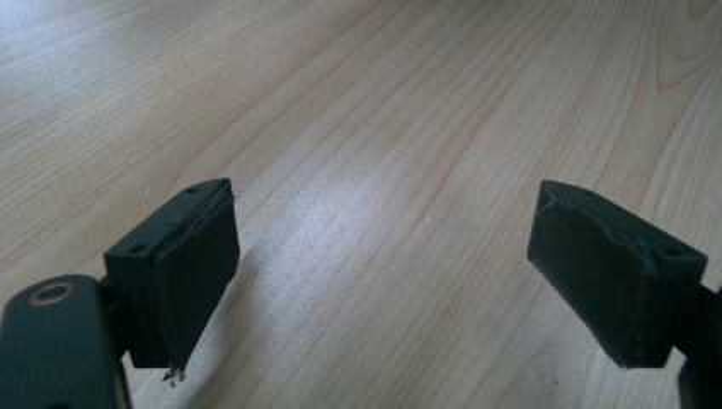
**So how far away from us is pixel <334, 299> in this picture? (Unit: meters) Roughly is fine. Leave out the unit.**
0.11

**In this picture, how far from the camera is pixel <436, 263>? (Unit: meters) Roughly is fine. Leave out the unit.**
0.12

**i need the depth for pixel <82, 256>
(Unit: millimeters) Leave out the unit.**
110

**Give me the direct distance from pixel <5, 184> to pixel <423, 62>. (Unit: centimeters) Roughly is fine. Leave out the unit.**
16

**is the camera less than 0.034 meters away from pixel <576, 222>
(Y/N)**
N

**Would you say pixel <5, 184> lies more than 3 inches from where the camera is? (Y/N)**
Y

